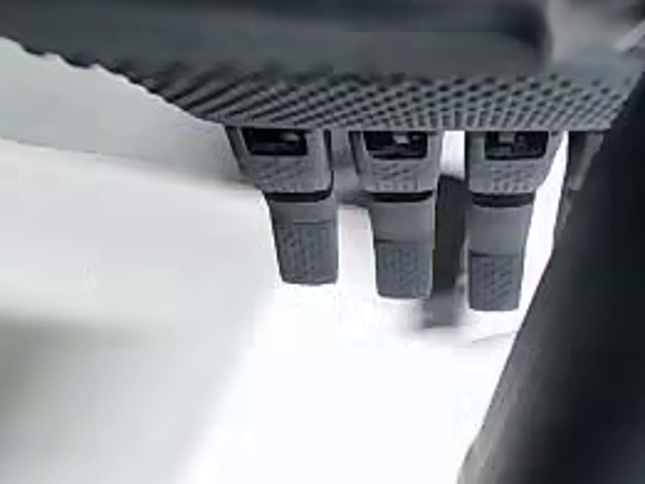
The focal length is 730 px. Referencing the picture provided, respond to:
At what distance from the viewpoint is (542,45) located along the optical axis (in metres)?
0.054

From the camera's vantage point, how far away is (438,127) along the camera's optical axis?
0.256ft

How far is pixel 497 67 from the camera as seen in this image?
5.9 cm

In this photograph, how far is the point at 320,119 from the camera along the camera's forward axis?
79mm

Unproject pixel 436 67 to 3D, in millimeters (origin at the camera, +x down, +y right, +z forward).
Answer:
(-14, 9, 61)

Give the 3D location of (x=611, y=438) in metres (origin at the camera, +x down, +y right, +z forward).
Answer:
(0.014, 0.021, 0.051)

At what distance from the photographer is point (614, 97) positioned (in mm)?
62

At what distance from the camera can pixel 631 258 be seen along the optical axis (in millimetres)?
49

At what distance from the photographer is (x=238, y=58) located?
6.3 centimetres

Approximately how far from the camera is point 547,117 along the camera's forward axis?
7.1cm

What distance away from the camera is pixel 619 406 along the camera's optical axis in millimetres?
50
